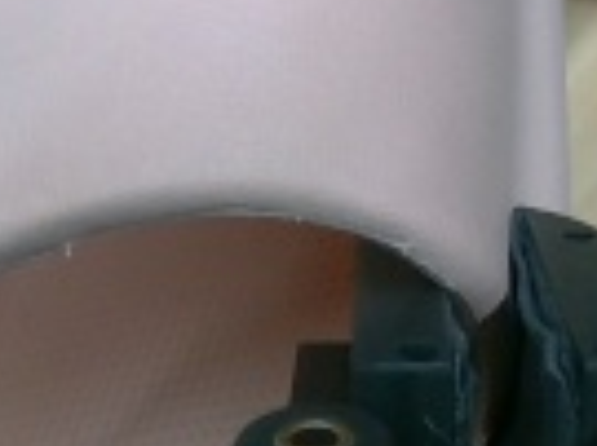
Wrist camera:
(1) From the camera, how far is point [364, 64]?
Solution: The depth is 10.7 centimetres.
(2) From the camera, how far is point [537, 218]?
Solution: The depth is 11.8 centimetres.
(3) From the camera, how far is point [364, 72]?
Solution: The depth is 10.7 centimetres.
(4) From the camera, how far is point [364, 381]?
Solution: The depth is 8.5 centimetres.
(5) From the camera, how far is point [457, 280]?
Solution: The depth is 10.3 centimetres.
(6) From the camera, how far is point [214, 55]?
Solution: The depth is 10.4 centimetres.
